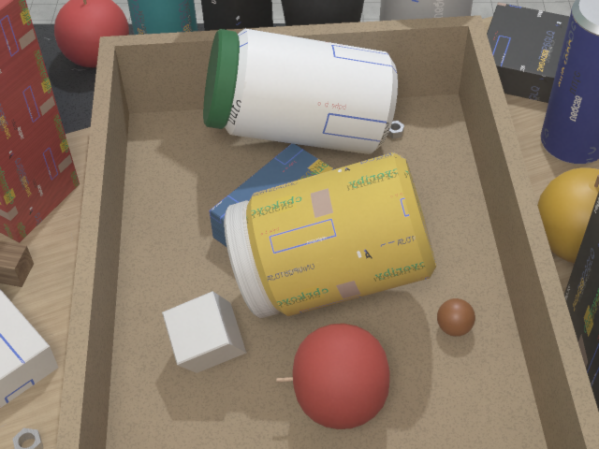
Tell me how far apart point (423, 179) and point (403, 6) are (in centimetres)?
14.1

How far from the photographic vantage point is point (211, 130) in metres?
0.779

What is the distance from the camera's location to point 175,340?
1.986 feet

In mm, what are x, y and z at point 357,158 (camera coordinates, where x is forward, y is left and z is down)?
(756, -46, -52)

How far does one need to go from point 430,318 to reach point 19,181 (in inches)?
12.06

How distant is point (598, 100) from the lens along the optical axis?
2.273ft

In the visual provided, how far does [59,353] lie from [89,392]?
98 millimetres

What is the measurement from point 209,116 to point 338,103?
93 millimetres

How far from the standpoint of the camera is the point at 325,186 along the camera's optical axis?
1.938 ft

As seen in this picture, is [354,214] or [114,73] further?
[114,73]

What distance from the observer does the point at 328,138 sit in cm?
69.9

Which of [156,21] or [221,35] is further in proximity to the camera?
[156,21]

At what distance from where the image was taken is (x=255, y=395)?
0.622m

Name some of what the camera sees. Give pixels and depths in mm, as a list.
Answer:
- cube [203,332]: 602 mm
- ball [456,317]: 630 mm

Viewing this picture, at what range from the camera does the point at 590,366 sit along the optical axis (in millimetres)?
587

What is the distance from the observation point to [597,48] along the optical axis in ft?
2.161

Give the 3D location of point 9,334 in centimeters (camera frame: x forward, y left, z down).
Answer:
(62.6, 19.0, 7.2)

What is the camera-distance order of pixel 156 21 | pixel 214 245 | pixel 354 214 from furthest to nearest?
pixel 156 21
pixel 214 245
pixel 354 214
